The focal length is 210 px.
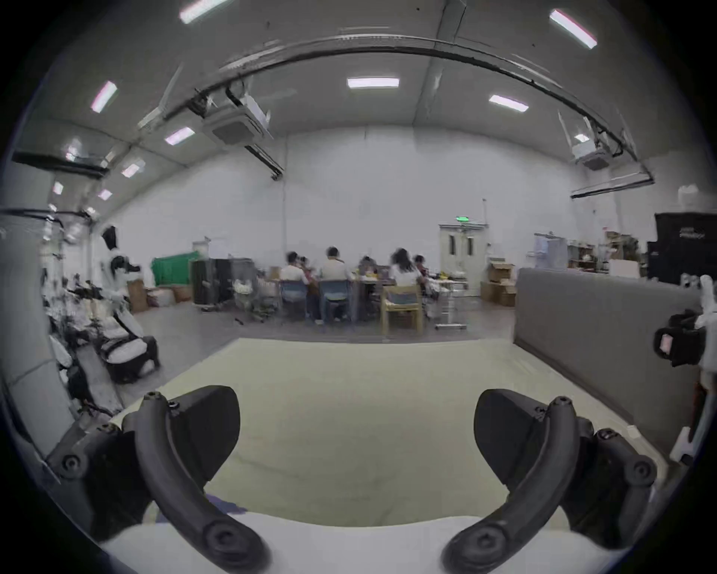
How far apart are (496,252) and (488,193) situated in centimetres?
192.7

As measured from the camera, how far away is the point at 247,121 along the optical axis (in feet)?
7.490

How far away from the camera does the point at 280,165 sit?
581.4 centimetres

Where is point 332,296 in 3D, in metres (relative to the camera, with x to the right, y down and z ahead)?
(-0.387, 0.121, 3.178)

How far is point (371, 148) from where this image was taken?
559.6 cm

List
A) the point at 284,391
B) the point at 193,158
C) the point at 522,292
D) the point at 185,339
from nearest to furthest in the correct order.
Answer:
the point at 284,391 < the point at 522,292 < the point at 185,339 < the point at 193,158

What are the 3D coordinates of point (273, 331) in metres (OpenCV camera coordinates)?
(-1.378, 0.703, 3.239)

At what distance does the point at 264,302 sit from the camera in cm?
417.0

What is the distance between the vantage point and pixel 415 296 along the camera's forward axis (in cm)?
302.5

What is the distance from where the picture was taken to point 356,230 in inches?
233.89

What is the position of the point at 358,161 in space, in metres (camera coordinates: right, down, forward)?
(-0.010, -3.794, 5.681)

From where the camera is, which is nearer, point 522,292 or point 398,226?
point 522,292

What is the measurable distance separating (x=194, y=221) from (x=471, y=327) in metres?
9.259

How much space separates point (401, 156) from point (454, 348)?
20.315 feet

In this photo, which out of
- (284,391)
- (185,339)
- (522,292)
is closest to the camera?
(284,391)

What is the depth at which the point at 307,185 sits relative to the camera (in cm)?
586.5

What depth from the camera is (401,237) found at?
19.275ft

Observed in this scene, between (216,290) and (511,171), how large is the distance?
31.779ft

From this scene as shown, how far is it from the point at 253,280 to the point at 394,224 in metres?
4.125

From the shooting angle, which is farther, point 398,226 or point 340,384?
point 398,226

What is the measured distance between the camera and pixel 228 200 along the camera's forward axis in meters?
6.075

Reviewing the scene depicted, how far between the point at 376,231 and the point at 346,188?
5.246 ft

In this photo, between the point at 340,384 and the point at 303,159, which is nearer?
the point at 340,384
